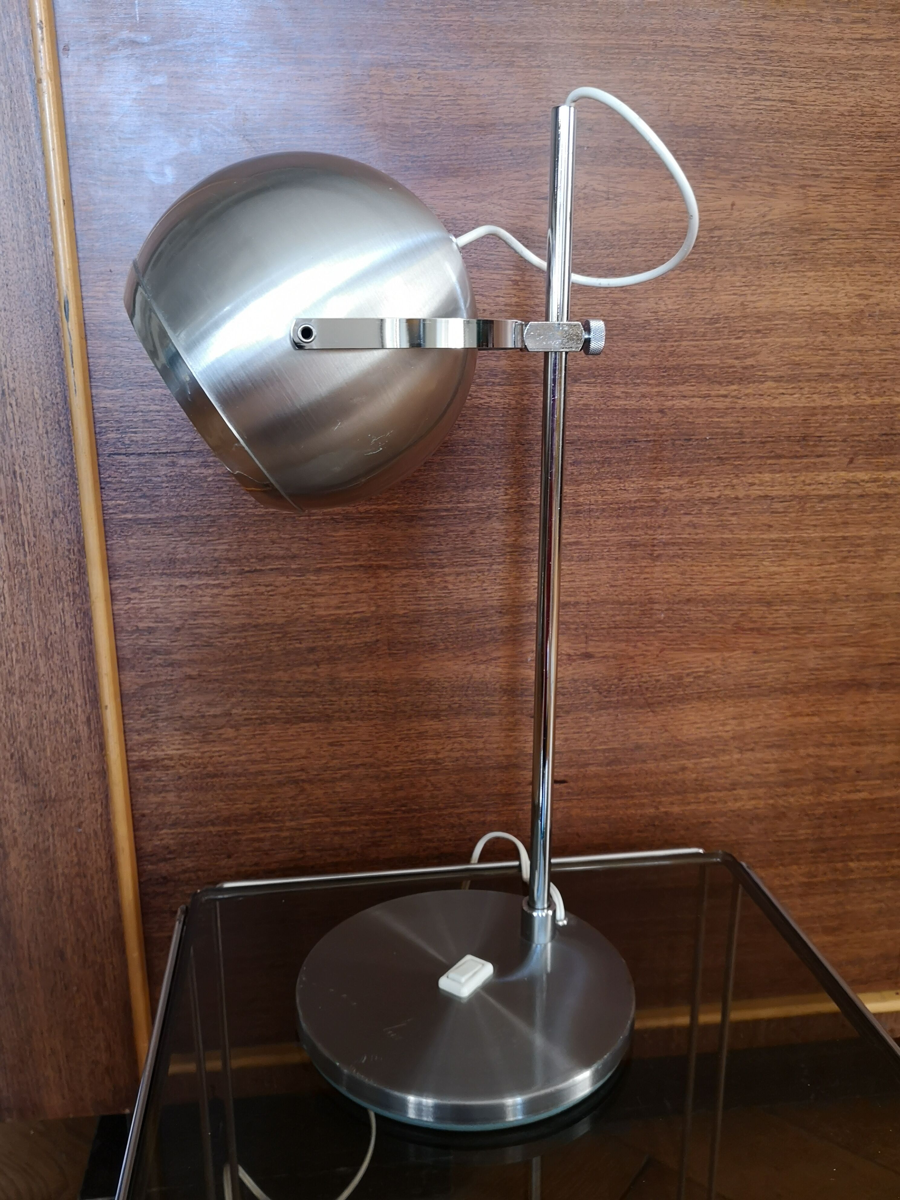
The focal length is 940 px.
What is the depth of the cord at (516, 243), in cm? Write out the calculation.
Endpoints: (588, 87), (459, 247)
Actual span ≈ 10.9 cm
Apparent span = √((588 − 459)² + (247 − 87)²) = 206 px
Distance from the camera = focal length × actual span ÷ apparent span = 940 × 10.9 ÷ 206 = 49.7 cm
